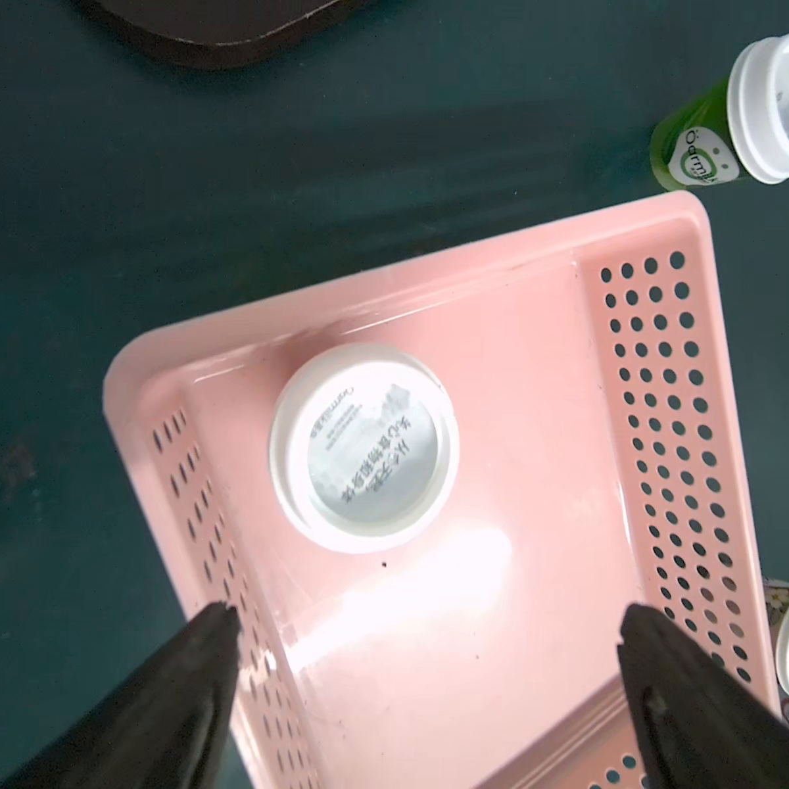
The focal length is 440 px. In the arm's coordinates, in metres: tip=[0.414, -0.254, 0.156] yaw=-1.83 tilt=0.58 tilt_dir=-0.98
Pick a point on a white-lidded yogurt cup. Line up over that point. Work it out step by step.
White-lidded yogurt cup: pixel (366, 439)
Spot straight below the gripper: (360, 531)
Error right in the image: about 0.004 m
Error up in the image: about 0.029 m
Image right, in the arm's axes = (cos(yaw), sin(yaw)) = (cos(-1.83), sin(-1.83)) = (-0.256, -0.967)
Image up, in the arm's axes = (-sin(yaw), cos(yaw)) = (0.967, -0.256)
Move = error right * image right + error up * image up = 0.004 * (-0.256, -0.967) + 0.029 * (0.967, -0.256) = (0.027, -0.011) m
New position = tip + move = (0.414, -0.254) + (0.027, -0.011) = (0.441, -0.265) m
Distance to move = sqrt(0.027^2 + (-0.011)^2) = 0.029 m
Lined up before the move (within 0.02 m)? 0.029 >= 0.02, so no
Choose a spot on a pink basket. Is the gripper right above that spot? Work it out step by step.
Pink basket: pixel (432, 661)
Spot straight below the gripper: (360, 531)
Error right in the image: about 0.061 m
Error up in the image: about -0.107 m
Image right, in the arm's axes = (cos(yaw), sin(yaw)) = (cos(-1.83), sin(-1.83)) = (-0.256, -0.967)
Image up, in the arm's axes = (-sin(yaw), cos(yaw)) = (0.967, -0.256)
Move = error right * image right + error up * image up = 0.061 * (-0.256, -0.967) + (-0.107) * (0.967, -0.256) = (-0.119, -0.032) m
New position = tip + move = (0.414, -0.254) + (-0.119, -0.032) = (0.295, -0.286) m
Distance to move = sqrt((-0.119)^2 + (-0.032)^2) = 0.123 m
Lined up (within 0.02 m)? 0.123 >= 0.02, so no
